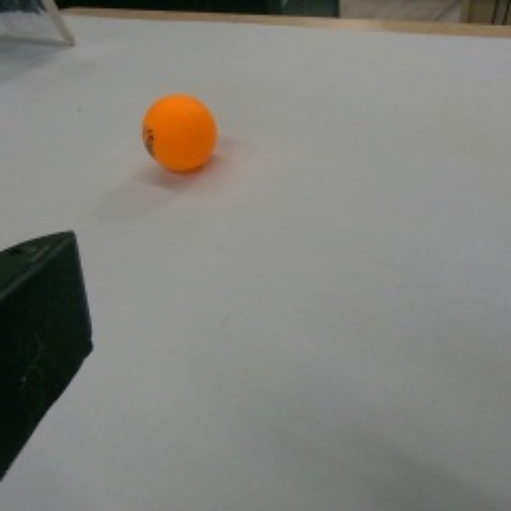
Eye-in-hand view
width check, the orange ball located at (177, 122) vs 2 cm: is it wider
(Y/N)
Y

Estimate how far from the lens the orange ball located at (177, 122) is. Measure in cm. Leave out the unit.
23.9

